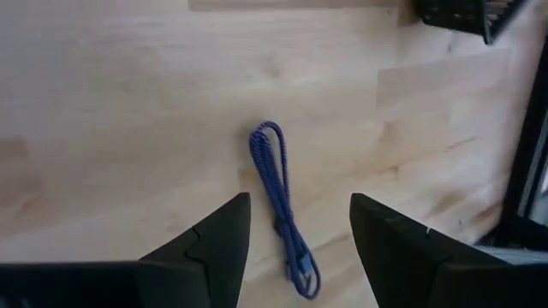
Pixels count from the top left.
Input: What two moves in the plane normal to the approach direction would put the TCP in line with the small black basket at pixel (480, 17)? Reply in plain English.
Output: The move is 12.0 cm right and 7.9 cm up.
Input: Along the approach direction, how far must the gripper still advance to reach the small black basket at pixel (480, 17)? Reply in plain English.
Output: Around 9.9 cm forward.
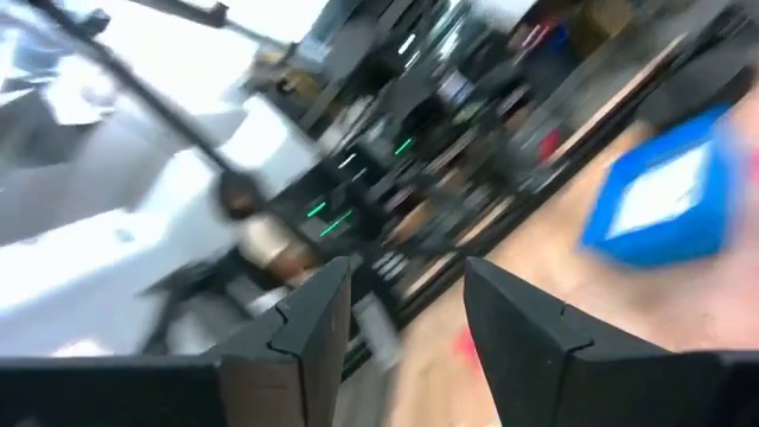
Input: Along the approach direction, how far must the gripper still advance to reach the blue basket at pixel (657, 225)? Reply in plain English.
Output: Around 21.5 cm forward.
